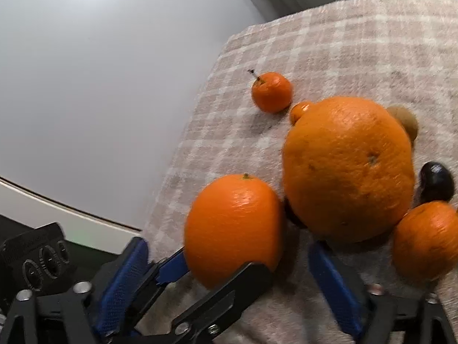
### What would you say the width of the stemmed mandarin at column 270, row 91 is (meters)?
0.037

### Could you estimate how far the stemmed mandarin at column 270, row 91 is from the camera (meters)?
0.177

